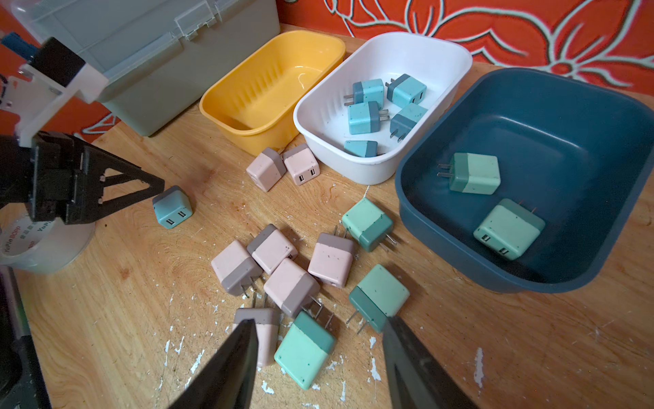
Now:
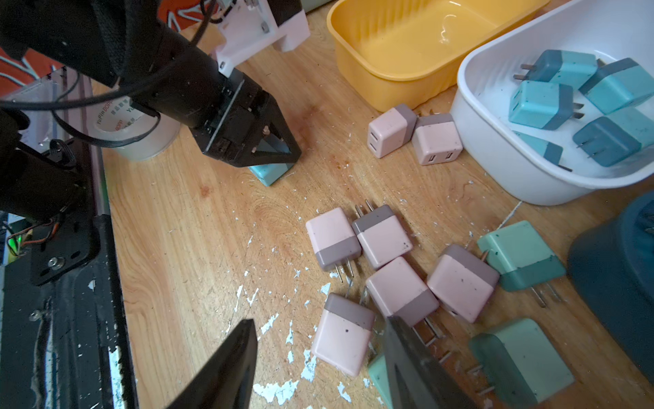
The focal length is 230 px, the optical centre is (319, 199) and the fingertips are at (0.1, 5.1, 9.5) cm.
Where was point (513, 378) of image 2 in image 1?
[371, 310]
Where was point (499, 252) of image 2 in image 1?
[350, 226]
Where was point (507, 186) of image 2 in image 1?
[354, 179]
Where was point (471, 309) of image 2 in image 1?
[338, 274]
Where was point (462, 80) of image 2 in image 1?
[295, 119]
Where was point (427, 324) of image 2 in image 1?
[312, 300]
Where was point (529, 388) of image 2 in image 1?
[381, 311]
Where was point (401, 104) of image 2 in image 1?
[267, 148]
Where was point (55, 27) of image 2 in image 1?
out of view
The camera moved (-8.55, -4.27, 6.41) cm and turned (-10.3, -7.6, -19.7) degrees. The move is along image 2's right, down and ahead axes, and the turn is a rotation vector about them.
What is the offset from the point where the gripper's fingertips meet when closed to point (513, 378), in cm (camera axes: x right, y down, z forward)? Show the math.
Same point in image 1: (371, 310)
Lens distortion: small
Without the rotation = (371, 310) rotated by (10.3, 7.6, 19.7) degrees = (366, 281)
Shift in x = 366 - 513 = -147 px
Pixels from centre = 366 - 319 = 47 px
Depth = (focal length * move right - pixels from centre * move ahead) / shift = (230 * (-8.55) - 47 * 6.41) / (-147) = (-1966.5 - 301.27) / (-147) = -2267.77 / (-147) = 15.4 cm
Right of the camera ≈ 13.0 cm
Down from the camera ≈ 11.3 cm
From the fingertips = (right, down, depth) - fingertips = (13.0, 11.3, 15.4) - (0.1, 5.1, 9.5) = (12.9, 6.2, 5.9) cm
Would the fingertips close on that exact spot? no
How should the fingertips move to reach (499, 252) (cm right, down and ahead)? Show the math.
Same point in image 1: (350, 226)
Lens distortion: small
Without the rotation = (350, 226) rotated by (10.3, 7.6, 19.7) degrees = (377, 200)
Shift in x = 377 - 499 = -122 px
Pixels from centre = 377 - 319 = 58 px
Depth = (focal length * move right - pixels from centre * move ahead) / shift = (230 * (-8.55) - 58 * 6.41) / (-122) = (-1966.5 - 371.78) / (-122) = -2338.28 / (-122) = 19.2 cm
Right of the camera ≈ 15.1 cm
Down from the camera ≈ 4.1 cm
From the fingertips = (right, down, depth) - fingertips = (15.1, 4.1, 19.2) - (0.1, 5.1, 9.5) = (15.0, -1.0, 9.7) cm
Would the fingertips close on that exact spot? no
